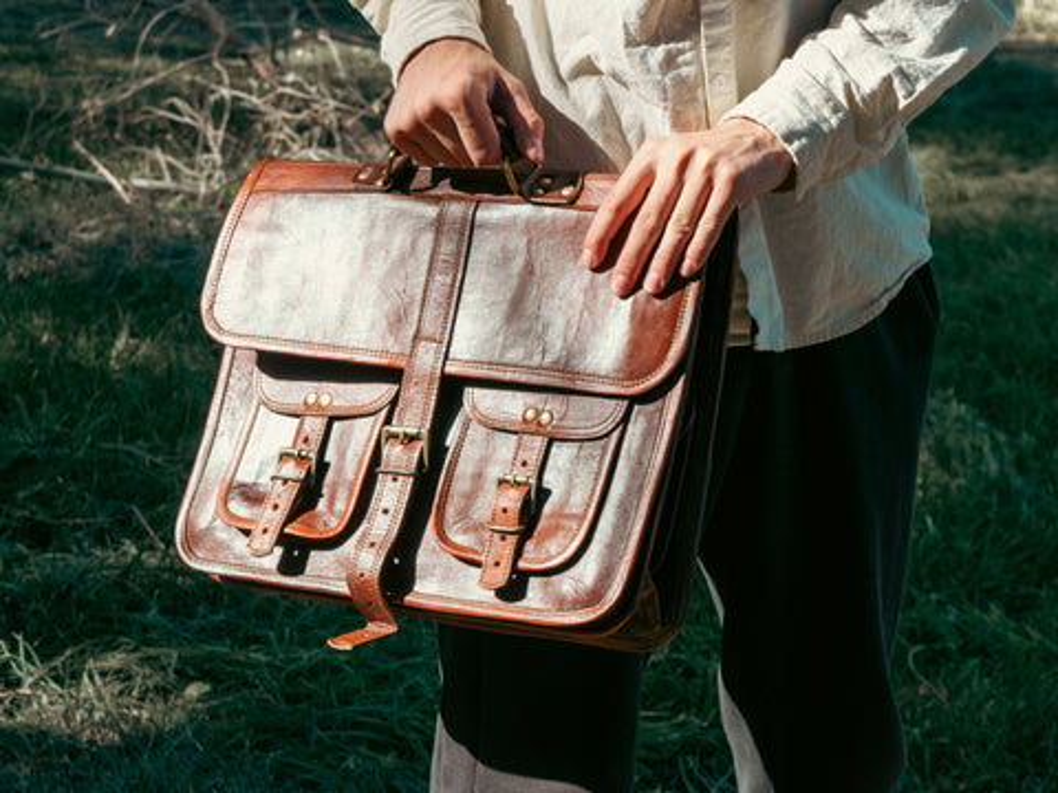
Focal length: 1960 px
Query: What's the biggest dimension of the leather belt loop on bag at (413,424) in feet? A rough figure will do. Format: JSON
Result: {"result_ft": 1}
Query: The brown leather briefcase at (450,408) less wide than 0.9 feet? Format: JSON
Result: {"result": false}
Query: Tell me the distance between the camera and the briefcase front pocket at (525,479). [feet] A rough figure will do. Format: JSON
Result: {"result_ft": 5}
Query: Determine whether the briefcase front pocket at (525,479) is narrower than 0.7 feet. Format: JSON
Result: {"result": true}
